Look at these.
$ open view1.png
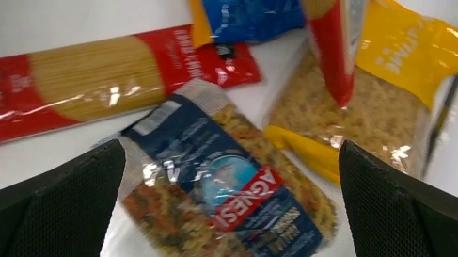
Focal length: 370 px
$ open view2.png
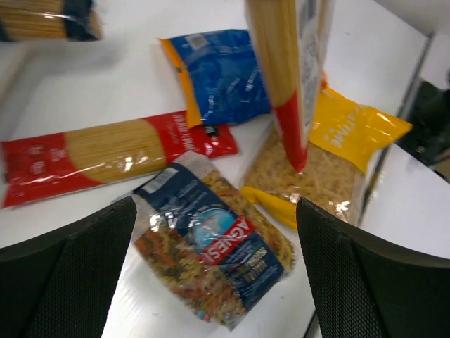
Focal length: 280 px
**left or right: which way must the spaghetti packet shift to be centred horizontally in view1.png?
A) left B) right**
B

